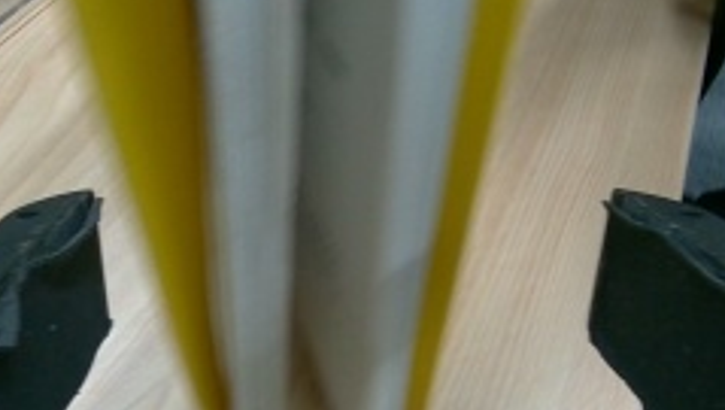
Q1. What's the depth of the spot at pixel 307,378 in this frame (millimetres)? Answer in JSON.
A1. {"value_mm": 188}

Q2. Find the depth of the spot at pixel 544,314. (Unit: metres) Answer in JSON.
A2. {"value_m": 0.211}

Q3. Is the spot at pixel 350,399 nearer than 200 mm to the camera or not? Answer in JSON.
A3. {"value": true}

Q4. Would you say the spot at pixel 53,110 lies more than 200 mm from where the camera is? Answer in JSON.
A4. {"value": true}

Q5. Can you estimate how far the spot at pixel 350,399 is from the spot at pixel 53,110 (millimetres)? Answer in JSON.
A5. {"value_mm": 178}

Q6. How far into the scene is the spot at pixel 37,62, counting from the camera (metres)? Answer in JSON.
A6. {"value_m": 0.280}

